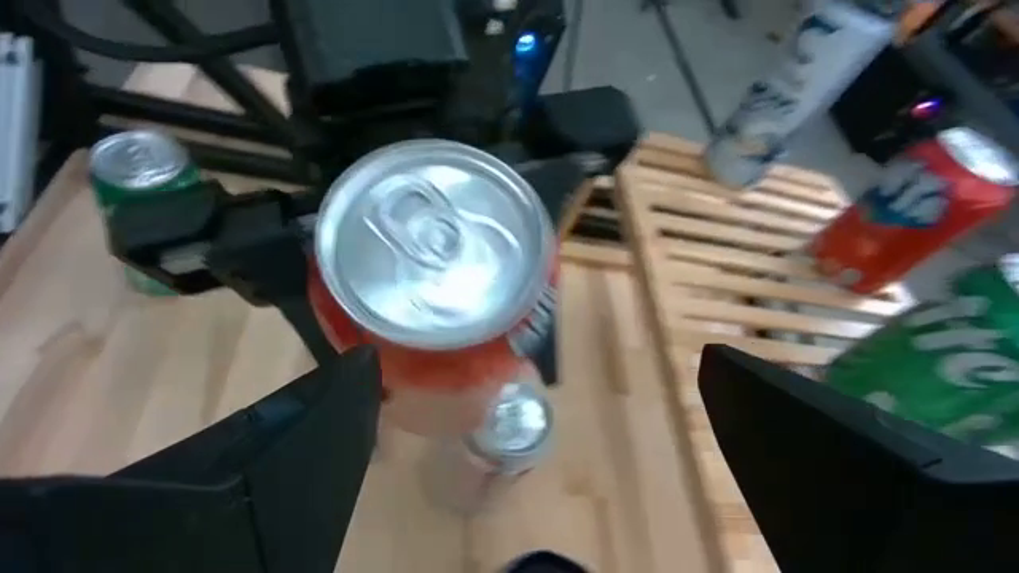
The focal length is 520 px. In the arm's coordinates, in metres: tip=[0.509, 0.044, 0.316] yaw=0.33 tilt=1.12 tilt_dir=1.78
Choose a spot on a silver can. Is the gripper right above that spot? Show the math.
Silver can: at (475, 463)
Spot straight below the gripper: below the picture
Offset right in the picture ≈ 0.024 m
Offset up in the picture ≈ 0.068 m
Picture right, in the arm's axes = (cos(yaw), sin(yaw)) = (cos(0.33), sin(0.33)) = (0.946, 0.324)
Picture up, in the arm's axes = (-sin(yaw), cos(yaw)) = (-0.324, 0.946)
Move = offset right * picture right + offset up * picture up = 0.024 * (0.946, 0.324) + 0.068 * (-0.324, 0.946) = (0.001, 0.072) m
New position = tip + move = (0.509, 0.044) + (0.001, 0.072) = (0.510, 0.116) m
Distance to move = sqrt(0.001^2 + 0.072^2) = 0.072 m
Lined up (within 0.02 m)? 0.072 >= 0.02, so no
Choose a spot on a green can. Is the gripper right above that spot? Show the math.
Green can: at (144, 167)
Spot straight below the gripper: below the picture
Offset right in the picture ≈ -0.215 m
Offset up in the picture ≈ 0.223 m
Picture right, in the arm's axes = (cos(yaw), sin(yaw)) = (cos(0.33), sin(0.33)) = (0.946, 0.324)
Picture up, in the arm's axes = (-sin(yaw), cos(yaw)) = (-0.324, 0.946)
Move = offset right * picture right + offset up * picture up = -0.215 * (0.946, 0.324) + 0.223 * (-0.324, 0.946) = (-0.276, 0.141) m
New position = tip + move = (0.509, 0.044) + (-0.276, 0.141) = (0.233, 0.185) m
Distance to move = sqrt((-0.276)^2 + 0.141^2) = 0.310 m
Lined up (within 0.02 m)? 0.310 >= 0.02, so no
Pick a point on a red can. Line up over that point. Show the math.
Red can: at (943, 190)
Spot straight below the gripper: below the picture
Offset right in the picture ≈ 0.288 m
Offset up in the picture ≈ 0.208 m
Picture right, in the arm's axes = (cos(yaw), sin(yaw)) = (cos(0.33), sin(0.33)) = (0.946, 0.324)
Picture up, in the arm's axes = (-sin(yaw), cos(yaw)) = (-0.324, 0.946)
Move = offset right * picture right + offset up * picture up = 0.288 * (0.946, 0.324) + 0.208 * (-0.324, 0.946) = (0.205, 0.290) m
New position = tip + move = (0.509, 0.044) + (0.205, 0.290) = (0.714, 0.334) m
Distance to move = sqrt(0.205^2 + 0.290^2) = 0.355 m
Already lined up (within 0.02 m)? 0.355 >= 0.02, so no
